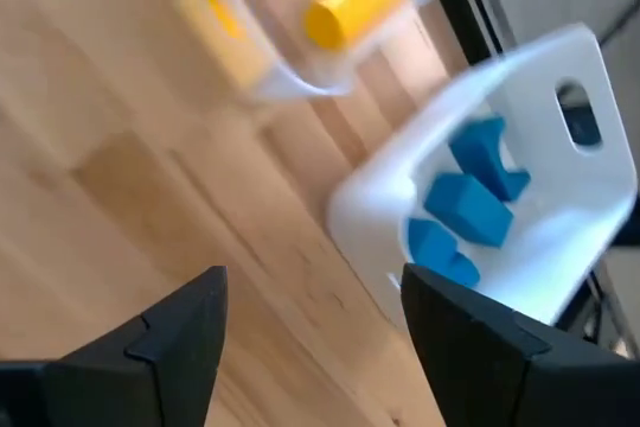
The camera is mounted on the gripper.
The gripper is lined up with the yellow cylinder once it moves 23mm right and 83mm up.
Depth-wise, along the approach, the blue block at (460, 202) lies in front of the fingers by 150mm.
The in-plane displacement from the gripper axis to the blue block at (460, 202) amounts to 111mm right and 27mm down.
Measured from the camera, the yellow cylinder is 212mm away.
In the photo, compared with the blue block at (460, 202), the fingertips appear lower.
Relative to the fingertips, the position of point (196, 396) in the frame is lower.
